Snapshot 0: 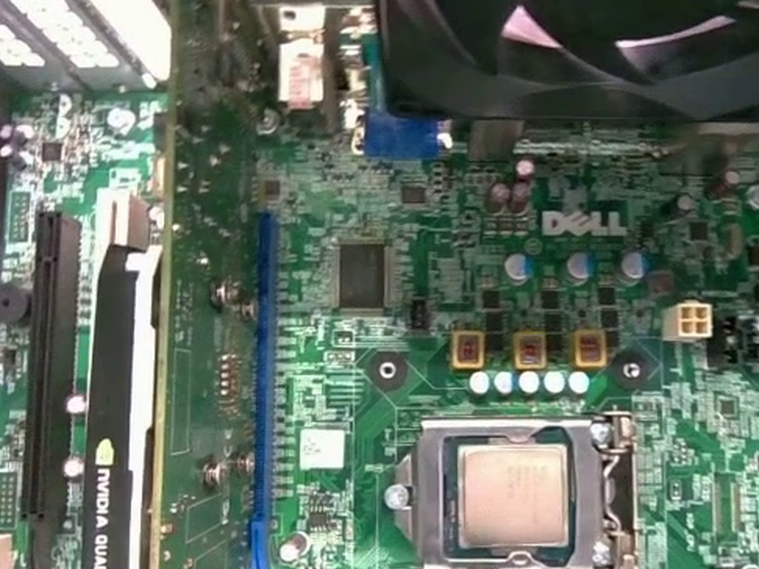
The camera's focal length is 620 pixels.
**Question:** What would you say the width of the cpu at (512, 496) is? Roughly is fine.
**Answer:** ~3 cm

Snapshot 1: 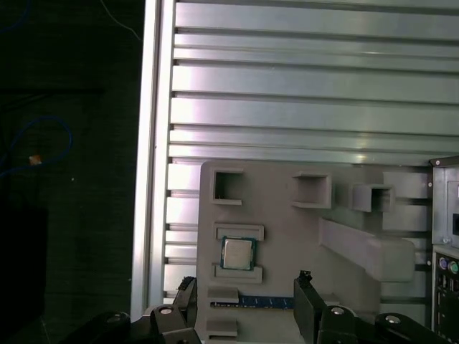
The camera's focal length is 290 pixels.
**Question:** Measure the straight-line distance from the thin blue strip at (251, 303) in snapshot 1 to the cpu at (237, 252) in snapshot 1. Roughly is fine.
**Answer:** ~6 cm

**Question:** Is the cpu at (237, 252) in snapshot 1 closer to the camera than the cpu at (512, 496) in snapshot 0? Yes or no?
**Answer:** no

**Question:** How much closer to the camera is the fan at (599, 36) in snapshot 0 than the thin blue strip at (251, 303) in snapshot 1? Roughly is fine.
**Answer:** 20 cm

